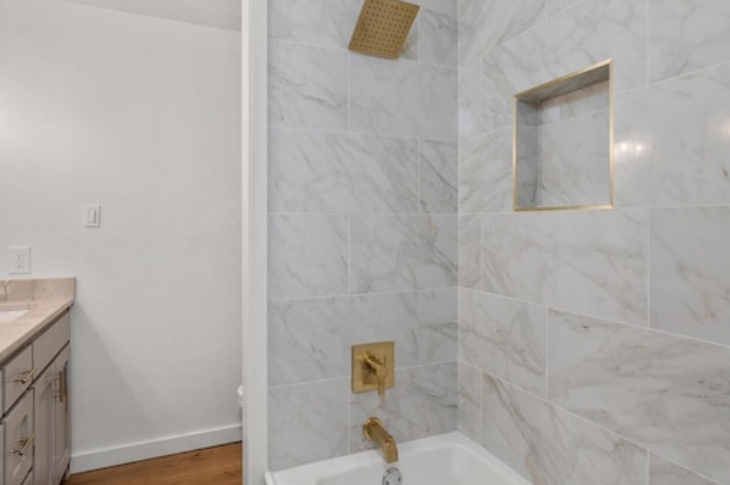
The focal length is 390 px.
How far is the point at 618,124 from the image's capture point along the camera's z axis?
3.16 feet

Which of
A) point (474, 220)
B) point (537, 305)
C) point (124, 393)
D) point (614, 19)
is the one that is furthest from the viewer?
point (124, 393)

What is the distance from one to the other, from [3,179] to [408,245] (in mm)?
2050

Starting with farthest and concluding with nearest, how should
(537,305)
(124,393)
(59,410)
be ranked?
(124,393) > (59,410) > (537,305)

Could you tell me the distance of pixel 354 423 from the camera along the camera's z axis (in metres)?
1.32

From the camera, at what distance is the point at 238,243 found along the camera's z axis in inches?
92.9

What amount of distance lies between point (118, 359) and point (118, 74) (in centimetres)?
157

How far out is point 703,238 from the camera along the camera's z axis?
0.82m

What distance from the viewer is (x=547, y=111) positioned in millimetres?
1232

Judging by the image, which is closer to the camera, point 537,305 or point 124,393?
point 537,305

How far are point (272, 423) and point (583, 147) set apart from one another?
1212 mm

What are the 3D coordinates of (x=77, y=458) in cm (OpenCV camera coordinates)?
(-152, 113, 199)

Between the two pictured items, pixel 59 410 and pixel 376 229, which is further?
pixel 59 410

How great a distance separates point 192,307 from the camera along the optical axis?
224 cm

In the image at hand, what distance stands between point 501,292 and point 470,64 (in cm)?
81

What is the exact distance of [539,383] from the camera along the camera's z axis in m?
1.18

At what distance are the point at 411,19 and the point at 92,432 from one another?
2.50m

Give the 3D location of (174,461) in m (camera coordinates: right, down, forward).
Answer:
(-1.06, 1.21, 2.14)

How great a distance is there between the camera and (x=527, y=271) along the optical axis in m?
1.22

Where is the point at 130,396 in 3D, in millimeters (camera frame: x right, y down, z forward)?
(-1311, 856, 2118)

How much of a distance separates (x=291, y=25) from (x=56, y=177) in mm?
1615

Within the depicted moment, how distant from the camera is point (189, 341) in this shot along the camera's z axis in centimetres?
224
